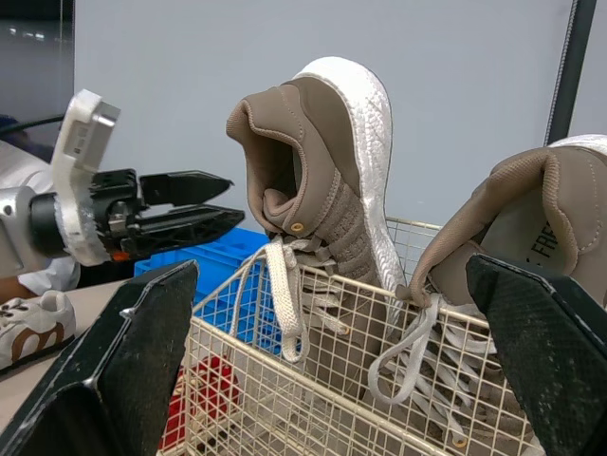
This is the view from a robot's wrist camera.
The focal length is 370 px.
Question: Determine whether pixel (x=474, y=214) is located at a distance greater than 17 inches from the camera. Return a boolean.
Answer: False

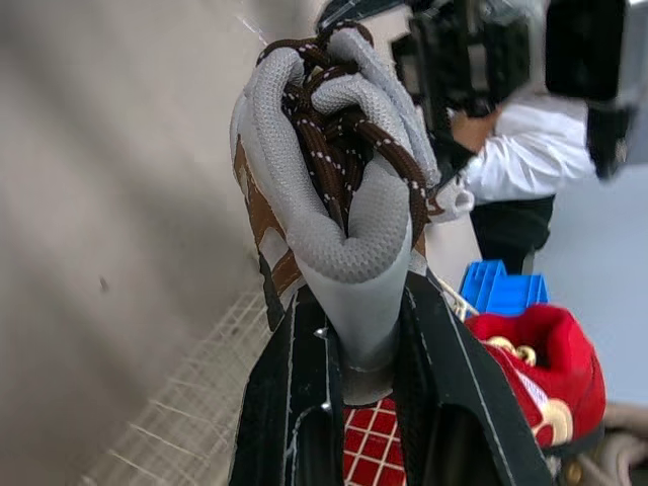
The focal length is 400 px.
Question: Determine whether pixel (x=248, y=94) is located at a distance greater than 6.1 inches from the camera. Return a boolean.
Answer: False

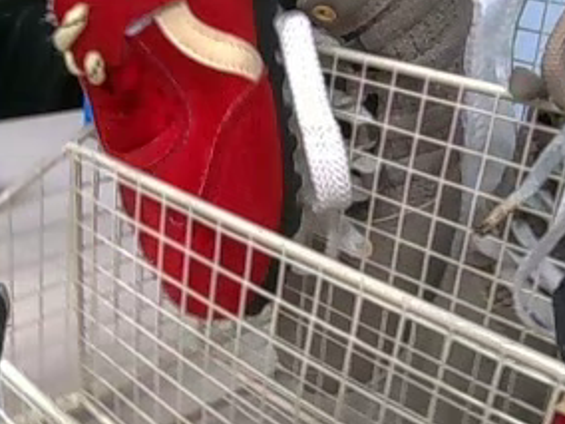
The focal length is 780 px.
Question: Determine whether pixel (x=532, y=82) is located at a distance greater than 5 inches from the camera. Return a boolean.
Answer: True

